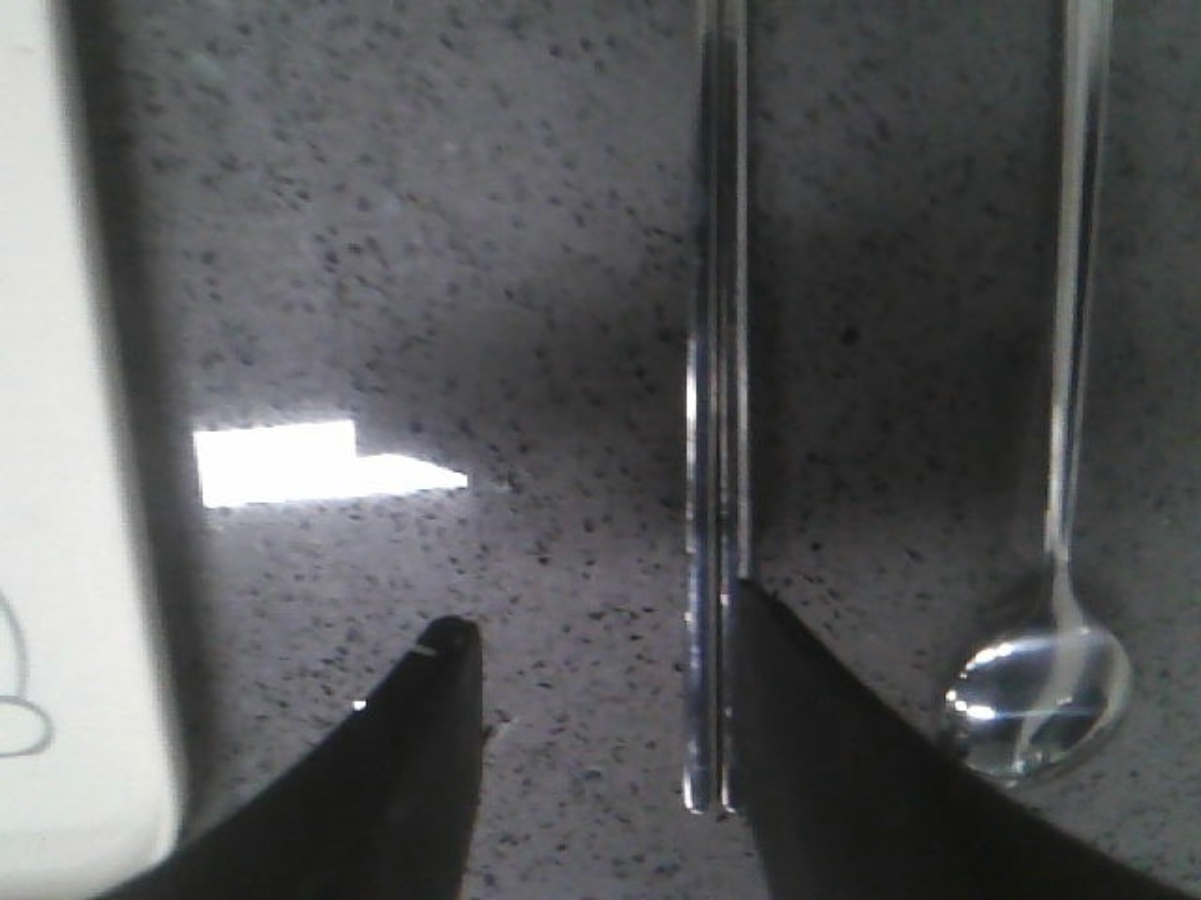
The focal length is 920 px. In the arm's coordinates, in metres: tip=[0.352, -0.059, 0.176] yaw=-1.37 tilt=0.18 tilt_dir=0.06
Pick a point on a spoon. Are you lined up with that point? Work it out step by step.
Spoon: at (1040, 692)
Spot straight below the gripper: (606, 534)
Offset right in the image ≈ 0.086 m
Offset up in the image ≈ -0.035 m
Image right, in the arm's axes = (cos(yaw), sin(yaw)) = (cos(-1.37), sin(-1.37)) = (0.199, -0.980)
Image up, in the arm's axes = (-sin(yaw), cos(yaw)) = (0.980, 0.199)
Move = offset right × image right + offset up × image up = 0.086 × (0.199, -0.980) + (-0.035) × (0.980, 0.199) = (-0.017, -0.091) m
New position = tip + move = (0.352, -0.059) + (-0.017, -0.091) = (0.335, -0.150) m
Length of the move = √((-0.017)² + (-0.091)²) = 0.093 m
Lined up (within 0.02 m)? 0.093 ≥ 0.02, so no
